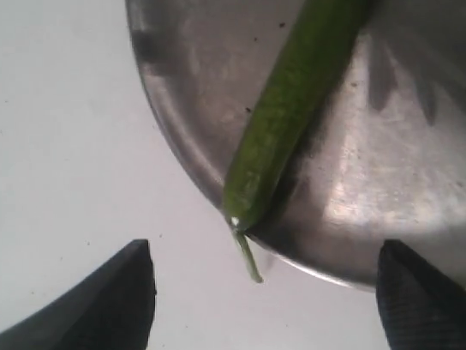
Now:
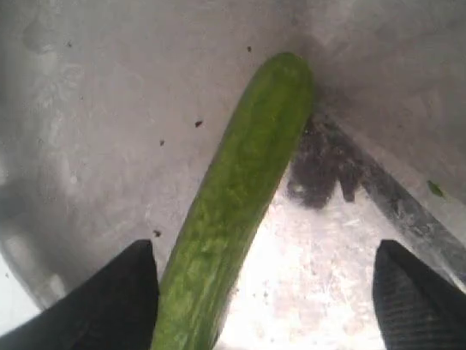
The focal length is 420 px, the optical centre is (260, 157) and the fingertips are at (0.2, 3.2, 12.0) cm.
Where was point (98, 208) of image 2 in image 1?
[210, 86]
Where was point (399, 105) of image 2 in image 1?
[447, 12]
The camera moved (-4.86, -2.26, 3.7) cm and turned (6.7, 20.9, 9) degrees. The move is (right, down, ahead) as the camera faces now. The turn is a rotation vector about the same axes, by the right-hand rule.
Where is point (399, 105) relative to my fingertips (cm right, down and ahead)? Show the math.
Match in image 1: (447, 12)
Lens distortion: small
Without the rotation = (447, 12) rotated by (-6.7, -20.9, -9) degrees = (262, 61)
Shift in x = 262 − 399 = -137 px
Pixels from centre = 262 − 260 = 2 px
Depth = (focal length × move right − pixels from centre × move ahead) ÷ shift = (420 × (-4.86) − 2 × 3.7) ÷ (-137) = (-2041.2 − 7.4) ÷ (-137) = -2048.6 ÷ (-137) = 15.0 cm
Right of the camera = (x − centre x) × depth ÷ focal length = (399 − 260) × 15.0 ÷ 420 = 5.0 cm
Down from the camera = (y − centre y) × depth ÷ focal length = (105 − 157) × 15.0 ÷ 420 = -1.9 cm
From the fingertips = (right, down, depth) − fingertips = (5.0, -1.9, 15.0) − (0.2, 3.2, 12.0) = (4.8, -5.1, 3.0) cm
Would the fingertips close on that exact spot? no
